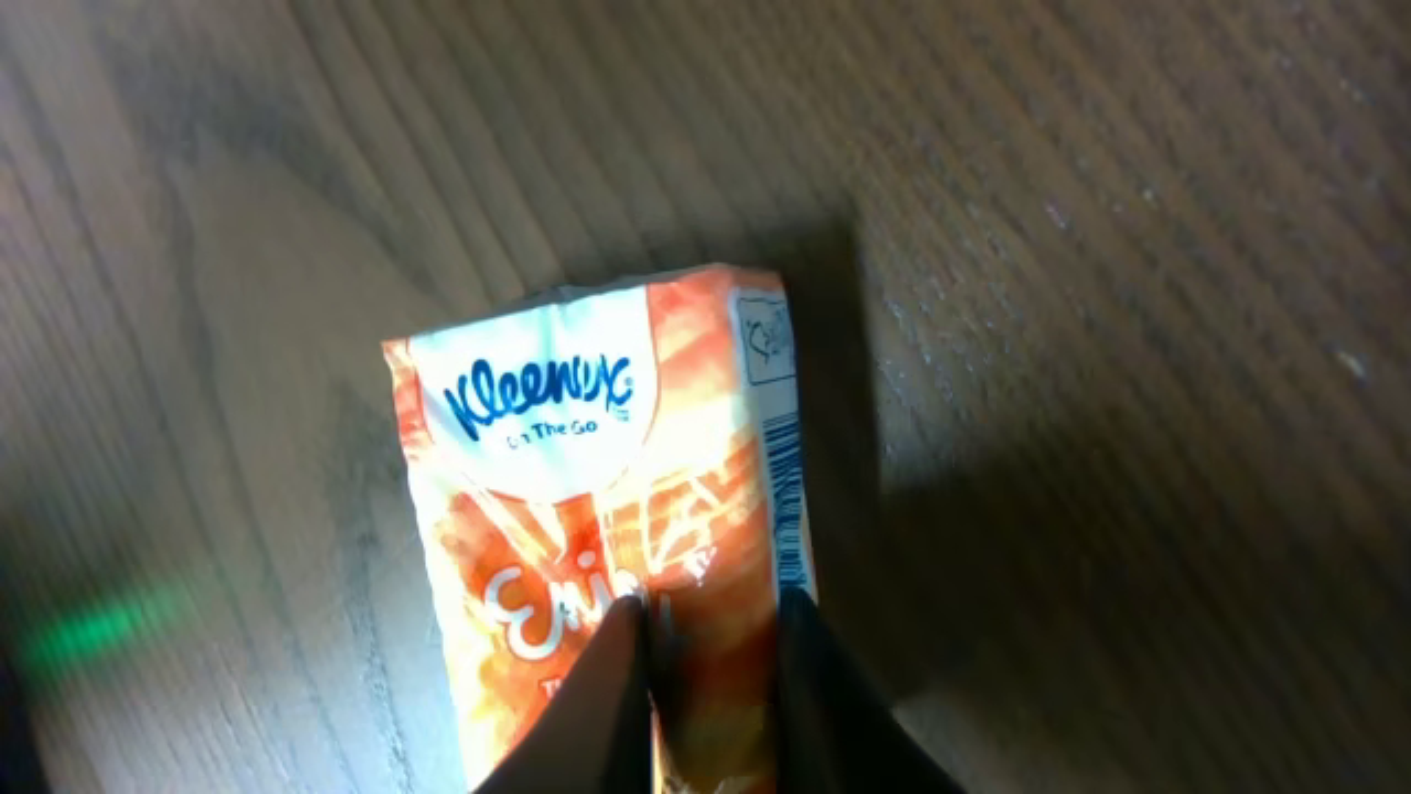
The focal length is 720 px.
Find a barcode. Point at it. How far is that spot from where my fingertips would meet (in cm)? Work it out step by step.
Where the fingertips would meet: at (697, 657), depth ≈ 9.5 cm
Barcode: at (781, 428), depth ≈ 9.0 cm
Forward = object depth - fingertip depth = 9.0 - 9.5 = -0.5 cm
Right of the fingertips ≈ 1.1 cm
Down from the fingertips ≈ -3.0 cm
Total distance = √(forward² + right² + down²) = √((-0.5)² + 1.1² + (-3.0)²) = 3.2 cm
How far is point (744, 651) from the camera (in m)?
0.082
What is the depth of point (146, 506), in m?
0.165
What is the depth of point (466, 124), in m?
0.124
